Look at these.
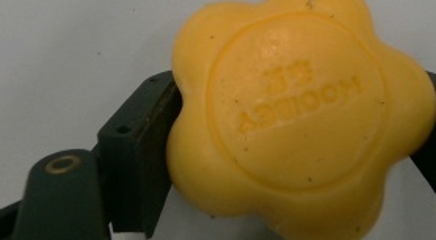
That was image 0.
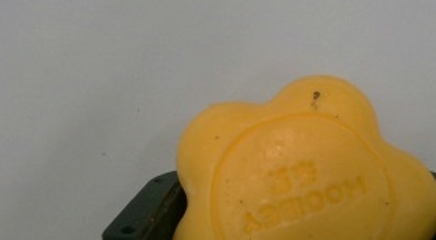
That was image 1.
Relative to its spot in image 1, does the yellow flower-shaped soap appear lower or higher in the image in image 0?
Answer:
higher
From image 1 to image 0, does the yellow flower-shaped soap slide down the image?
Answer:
no
